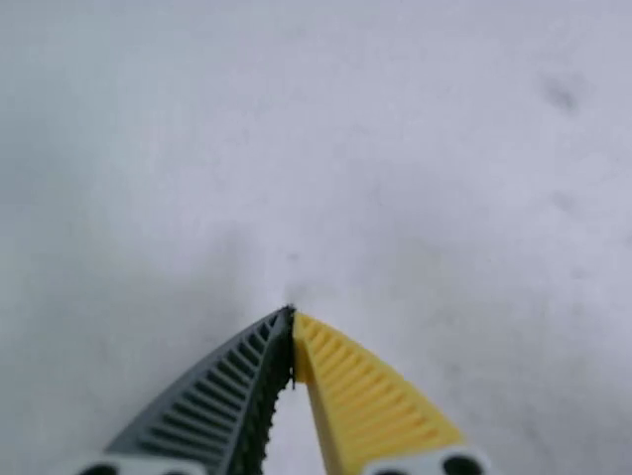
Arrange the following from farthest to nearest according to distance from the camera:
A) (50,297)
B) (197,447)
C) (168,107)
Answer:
(168,107)
(50,297)
(197,447)

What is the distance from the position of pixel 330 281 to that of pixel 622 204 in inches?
4.71

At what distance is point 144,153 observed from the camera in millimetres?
175

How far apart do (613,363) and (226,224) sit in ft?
0.482

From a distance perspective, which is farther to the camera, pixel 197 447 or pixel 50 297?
pixel 50 297

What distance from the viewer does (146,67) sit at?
0.615ft

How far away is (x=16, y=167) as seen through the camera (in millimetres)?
172

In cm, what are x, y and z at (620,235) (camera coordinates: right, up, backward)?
(11.7, 0.1, -17.3)

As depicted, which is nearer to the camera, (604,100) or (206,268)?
(206,268)

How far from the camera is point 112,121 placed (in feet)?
0.587

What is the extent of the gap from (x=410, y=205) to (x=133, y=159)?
0.109 m

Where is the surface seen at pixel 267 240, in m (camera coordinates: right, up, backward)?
(-0.018, -0.001, -0.166)

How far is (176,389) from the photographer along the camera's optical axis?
0.092 m

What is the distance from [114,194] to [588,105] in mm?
196

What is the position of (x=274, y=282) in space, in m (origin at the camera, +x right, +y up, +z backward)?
(-0.015, -0.016, -0.162)

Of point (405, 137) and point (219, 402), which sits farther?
point (405, 137)

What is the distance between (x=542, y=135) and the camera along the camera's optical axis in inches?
7.26

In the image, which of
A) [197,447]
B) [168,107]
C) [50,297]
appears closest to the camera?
[197,447]

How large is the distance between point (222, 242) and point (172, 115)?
2.29 inches

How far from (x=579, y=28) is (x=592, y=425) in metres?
0.168

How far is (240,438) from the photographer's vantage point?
0.083 meters

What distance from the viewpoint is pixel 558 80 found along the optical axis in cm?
19.3

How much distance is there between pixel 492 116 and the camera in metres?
0.186
